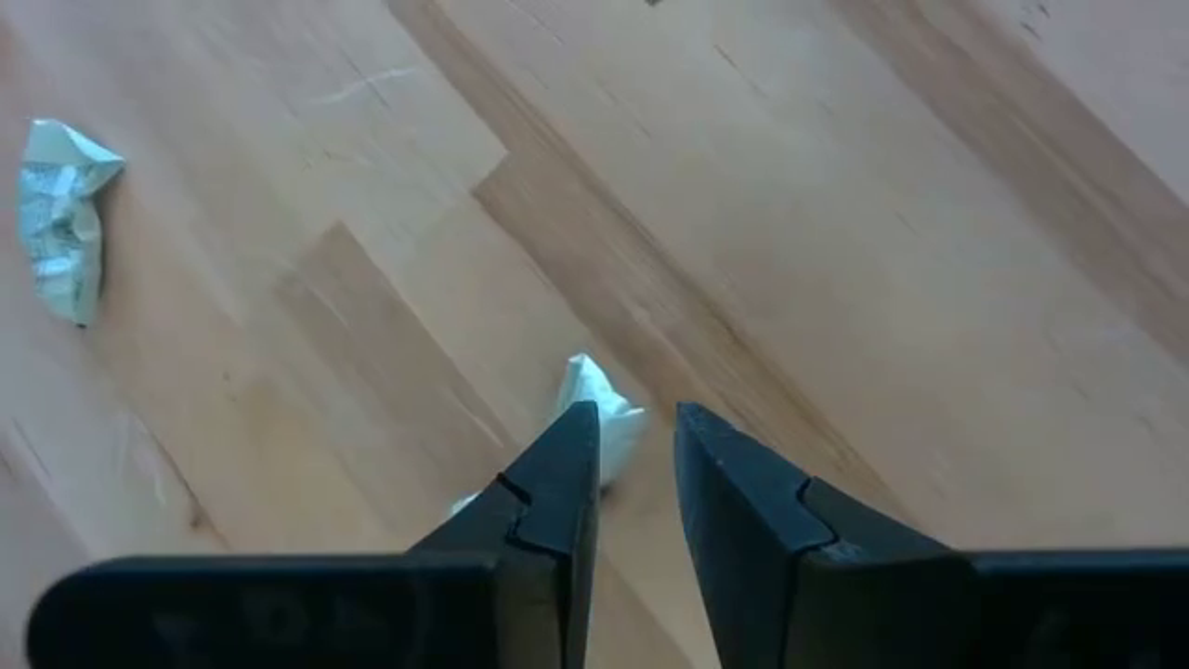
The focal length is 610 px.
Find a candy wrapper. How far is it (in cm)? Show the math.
Location: (67, 166)
Edges: (46, 301), (78, 133)
Size in the image = √((78 - 46)² + (301 - 133)²) = 171 px
Real size ≈ 4.7 cm
Distance = focal length × real size / size in the image = 610 × 4.7 / 171 = 16.8 cm
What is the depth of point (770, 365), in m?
0.124
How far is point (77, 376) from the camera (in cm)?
17.7
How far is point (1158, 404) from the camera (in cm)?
10.7
